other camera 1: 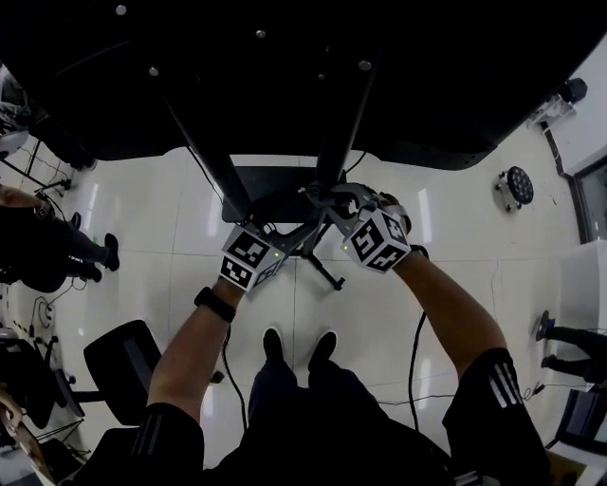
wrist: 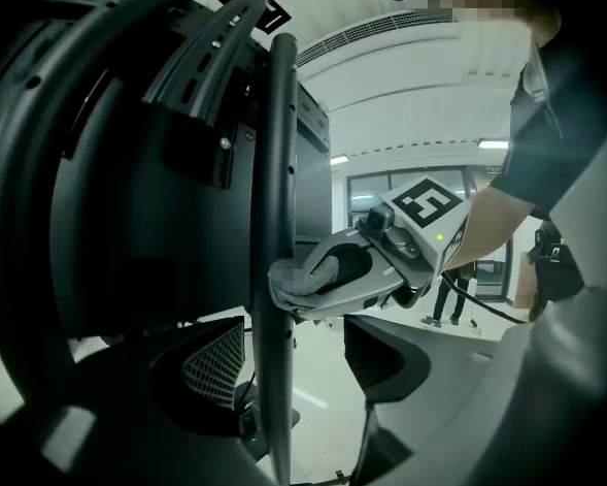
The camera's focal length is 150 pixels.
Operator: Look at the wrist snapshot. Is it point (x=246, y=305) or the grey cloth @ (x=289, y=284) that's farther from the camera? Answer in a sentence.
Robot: The farther one is point (x=246, y=305).
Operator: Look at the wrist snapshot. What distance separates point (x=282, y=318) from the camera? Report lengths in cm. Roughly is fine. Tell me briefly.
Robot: 15 centimeters from the camera.
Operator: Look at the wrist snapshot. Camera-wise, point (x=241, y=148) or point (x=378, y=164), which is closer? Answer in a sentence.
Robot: Point (x=241, y=148) is closest.
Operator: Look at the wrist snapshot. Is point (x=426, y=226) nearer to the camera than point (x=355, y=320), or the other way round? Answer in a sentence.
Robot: Point (x=355, y=320) is closer to the camera.
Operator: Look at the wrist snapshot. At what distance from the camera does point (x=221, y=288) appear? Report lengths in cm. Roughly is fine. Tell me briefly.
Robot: Close to 20 centimeters.
